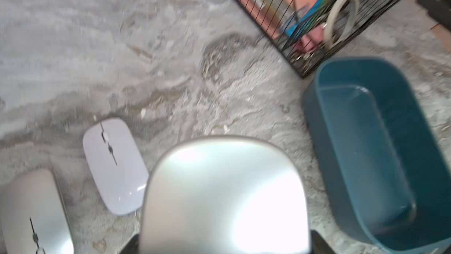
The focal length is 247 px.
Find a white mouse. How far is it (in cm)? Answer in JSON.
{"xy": [112, 166], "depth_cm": 29.1}
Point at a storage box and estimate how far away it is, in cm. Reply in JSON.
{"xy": [374, 150], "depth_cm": 39.0}
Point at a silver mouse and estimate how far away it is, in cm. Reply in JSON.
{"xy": [222, 203], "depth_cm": 7.5}
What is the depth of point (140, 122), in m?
0.34
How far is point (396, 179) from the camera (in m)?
0.38
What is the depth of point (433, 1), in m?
0.21
